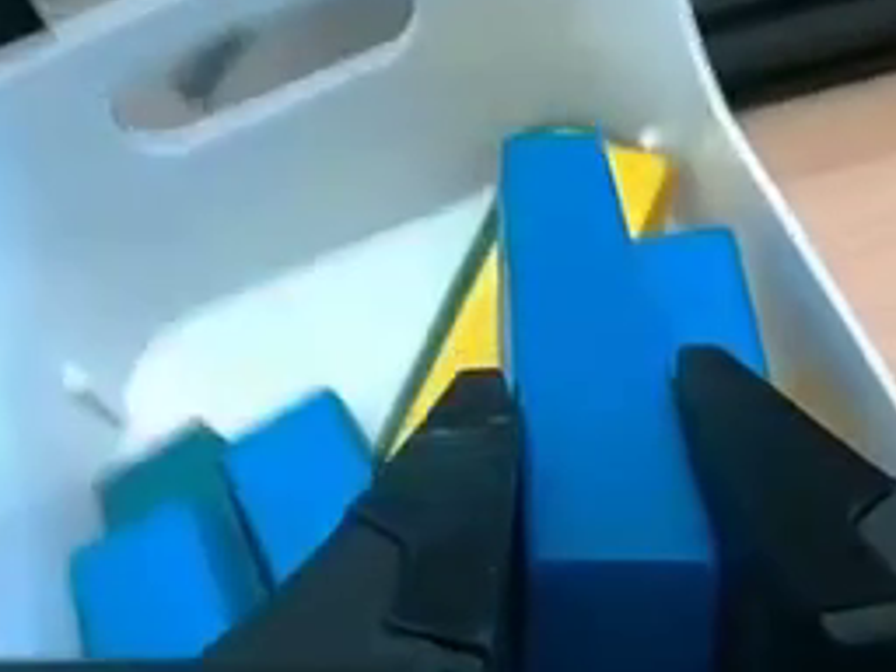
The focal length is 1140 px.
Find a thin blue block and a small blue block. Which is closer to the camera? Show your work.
Thin blue block: pixel (617, 628), depth: about 7.9 cm
Small blue block: pixel (299, 467), depth: about 20.3 cm
Depths: 7.9 < 20.3
Closer to the camera: thin blue block
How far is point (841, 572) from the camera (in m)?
0.07
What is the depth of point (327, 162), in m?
0.23
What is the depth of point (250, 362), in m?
0.24
